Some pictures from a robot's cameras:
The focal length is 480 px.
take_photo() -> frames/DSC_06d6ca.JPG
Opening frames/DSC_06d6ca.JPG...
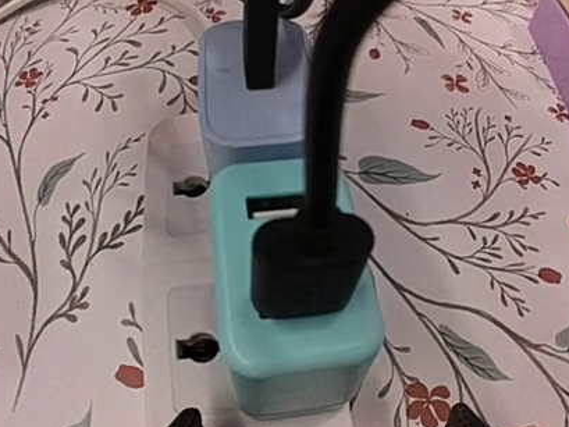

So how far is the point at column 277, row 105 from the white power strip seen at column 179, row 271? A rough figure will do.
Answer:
5 cm
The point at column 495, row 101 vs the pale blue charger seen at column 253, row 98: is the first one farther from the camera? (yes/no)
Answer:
Yes
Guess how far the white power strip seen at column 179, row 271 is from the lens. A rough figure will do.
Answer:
12 cm
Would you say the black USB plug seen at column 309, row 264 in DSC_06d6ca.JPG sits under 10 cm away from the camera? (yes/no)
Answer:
Yes
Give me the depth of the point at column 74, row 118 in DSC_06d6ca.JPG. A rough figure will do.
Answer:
20 cm
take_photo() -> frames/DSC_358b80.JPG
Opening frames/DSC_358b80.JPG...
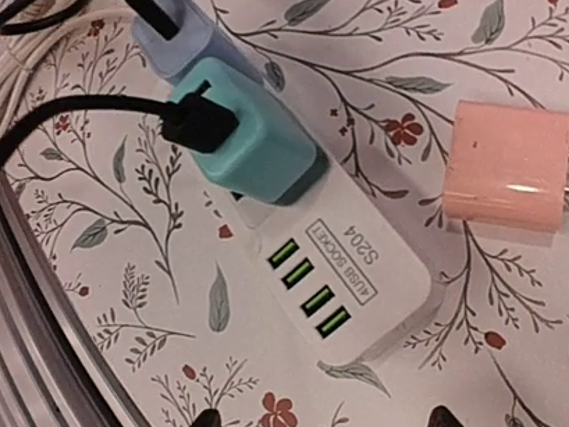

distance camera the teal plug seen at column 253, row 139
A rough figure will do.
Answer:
14 cm
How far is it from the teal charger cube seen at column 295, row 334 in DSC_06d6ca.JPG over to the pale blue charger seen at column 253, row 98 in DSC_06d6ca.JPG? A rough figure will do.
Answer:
5 cm
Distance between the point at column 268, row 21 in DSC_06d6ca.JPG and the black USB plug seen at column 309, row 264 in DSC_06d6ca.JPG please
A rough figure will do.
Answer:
5 cm
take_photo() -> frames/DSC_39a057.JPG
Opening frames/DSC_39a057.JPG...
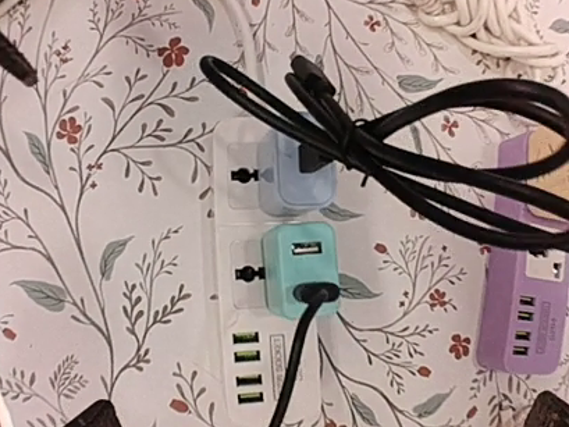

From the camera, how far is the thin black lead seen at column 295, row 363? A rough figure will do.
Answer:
23 cm
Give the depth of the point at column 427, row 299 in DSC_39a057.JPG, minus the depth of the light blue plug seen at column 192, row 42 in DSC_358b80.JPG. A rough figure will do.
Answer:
12 cm
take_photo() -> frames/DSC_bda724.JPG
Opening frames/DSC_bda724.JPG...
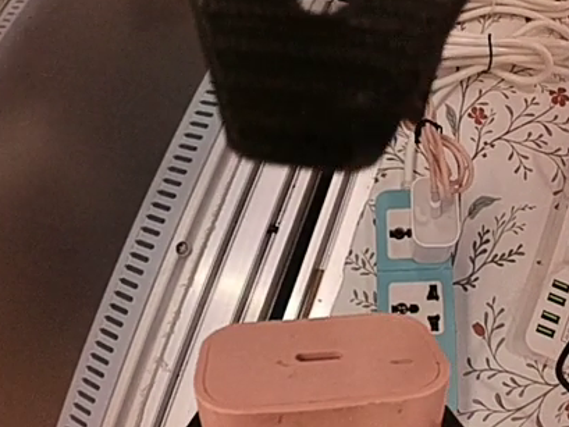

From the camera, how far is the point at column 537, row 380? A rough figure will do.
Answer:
27 cm
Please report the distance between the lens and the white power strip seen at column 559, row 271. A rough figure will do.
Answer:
27 cm
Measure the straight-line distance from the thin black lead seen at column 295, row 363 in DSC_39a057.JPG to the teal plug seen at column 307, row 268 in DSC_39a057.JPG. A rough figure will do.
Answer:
6 cm
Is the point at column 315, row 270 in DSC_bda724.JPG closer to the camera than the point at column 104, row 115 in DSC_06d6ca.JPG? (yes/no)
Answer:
No
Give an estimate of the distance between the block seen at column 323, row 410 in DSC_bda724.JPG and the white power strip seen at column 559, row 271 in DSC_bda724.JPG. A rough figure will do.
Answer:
27 cm
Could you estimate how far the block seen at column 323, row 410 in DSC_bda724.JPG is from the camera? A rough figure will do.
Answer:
7 cm
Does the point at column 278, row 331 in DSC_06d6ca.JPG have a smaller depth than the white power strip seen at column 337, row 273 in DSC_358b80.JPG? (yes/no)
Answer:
Yes
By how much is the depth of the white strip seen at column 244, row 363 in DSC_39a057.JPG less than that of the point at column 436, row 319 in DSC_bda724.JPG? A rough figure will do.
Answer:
5 cm
